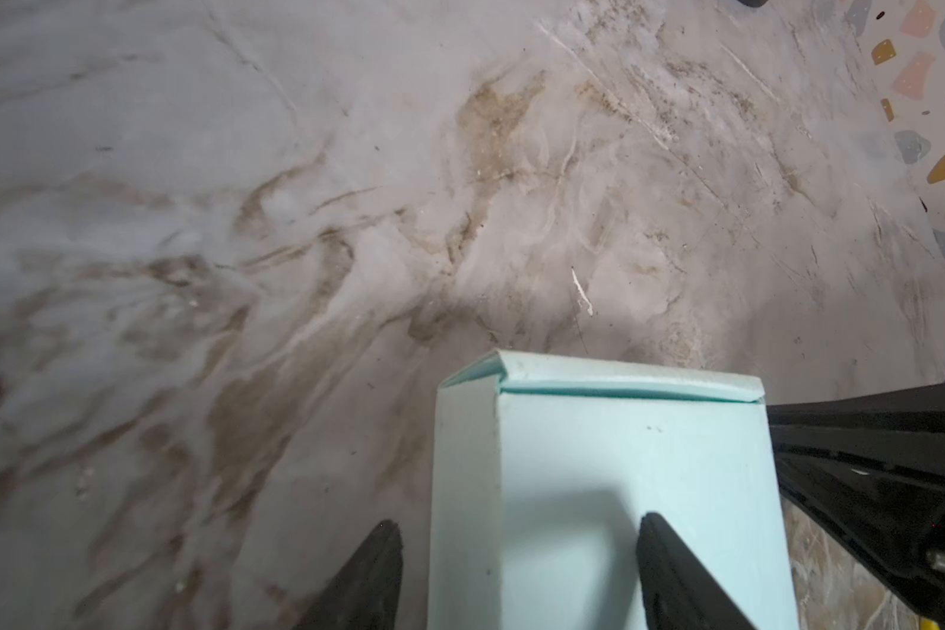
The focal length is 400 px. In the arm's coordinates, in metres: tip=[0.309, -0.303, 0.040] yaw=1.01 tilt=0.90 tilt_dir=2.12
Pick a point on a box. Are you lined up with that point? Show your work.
Box: at (603, 465)
Going straight down, the gripper lands at: (514, 547)
Gap right in the picture ≈ 0.017 m
Gap up in the picture ≈ 0.016 m
Picture right, in the arm's axes = (cos(yaw), sin(yaw)) = (cos(1.01), sin(1.01)) = (0.532, 0.847)
Picture up, in the arm's axes = (-sin(yaw), cos(yaw)) = (-0.847, 0.532)
Move = gap right * picture right + gap up * picture up = 0.017 * (0.532, 0.847) + 0.016 * (-0.847, 0.532) = (-0.005, 0.023) m
Target = tip + move = (0.309, -0.303) + (-0.005, 0.023) = (0.304, -0.280) m
Length of the move = sqrt((-0.005)^2 + 0.023^2) = 0.024 m
Lined up (within 0.02 m)? 0.024 >= 0.02, so no
